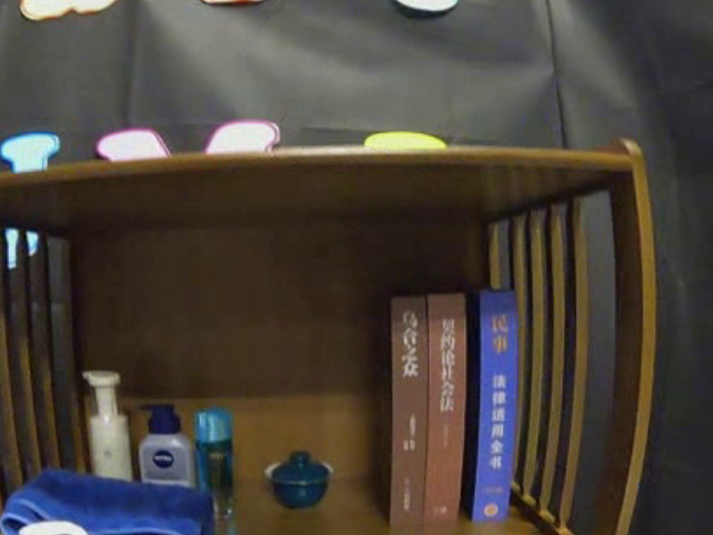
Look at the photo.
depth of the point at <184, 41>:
1115 mm
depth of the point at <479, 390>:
547 mm
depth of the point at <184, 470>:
565 mm
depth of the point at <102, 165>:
355 mm
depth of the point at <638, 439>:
370 mm
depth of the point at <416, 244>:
722 mm
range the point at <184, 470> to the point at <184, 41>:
1004 mm
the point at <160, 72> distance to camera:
1093 mm
